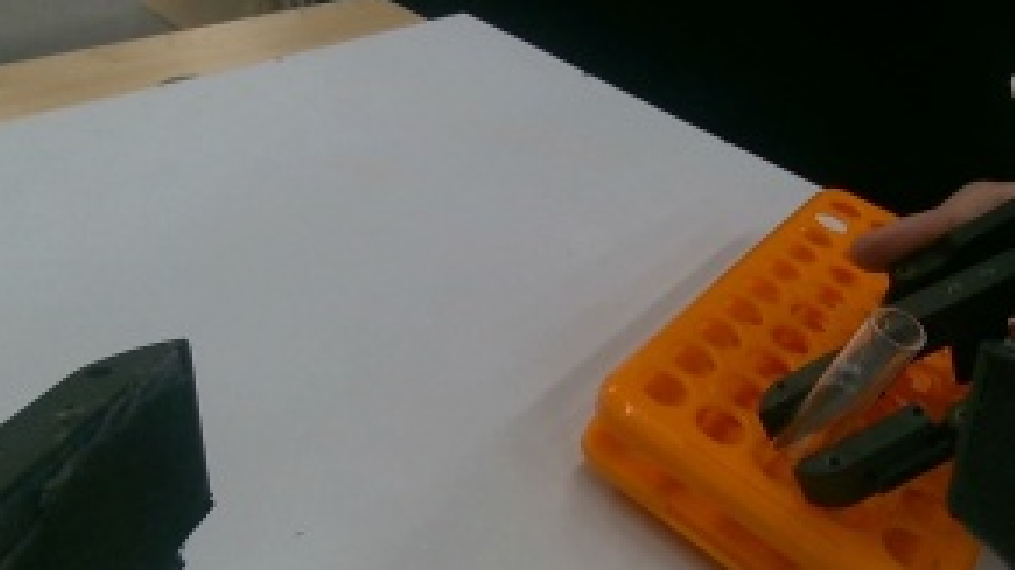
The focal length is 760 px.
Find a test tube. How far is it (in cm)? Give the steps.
Pixel: (887, 344)
Edges: (782, 447), (913, 316)
Span in the image = √((913 - 782)² + (447 - 316)²) = 185 px
True span ≈ 5.6 cm
Distance from the camera = focal length × true span / span in the image = 760 × 5.6 / 185 = 23.0 cm
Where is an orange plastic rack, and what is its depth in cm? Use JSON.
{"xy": [859, 568], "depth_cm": 22.1}
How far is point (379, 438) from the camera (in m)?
0.282
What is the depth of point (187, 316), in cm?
30.9
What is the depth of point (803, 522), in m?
0.228
